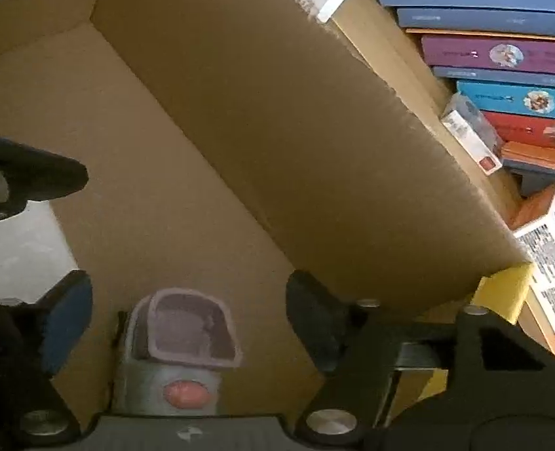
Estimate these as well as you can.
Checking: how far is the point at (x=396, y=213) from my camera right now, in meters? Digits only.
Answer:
0.199
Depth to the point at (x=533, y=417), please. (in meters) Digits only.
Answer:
0.059
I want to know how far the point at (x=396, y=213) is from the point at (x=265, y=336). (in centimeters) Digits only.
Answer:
9.0
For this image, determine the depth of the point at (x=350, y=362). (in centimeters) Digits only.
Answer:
8.0
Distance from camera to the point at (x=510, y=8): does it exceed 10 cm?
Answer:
Yes.
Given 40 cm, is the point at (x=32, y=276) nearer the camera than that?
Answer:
Yes.
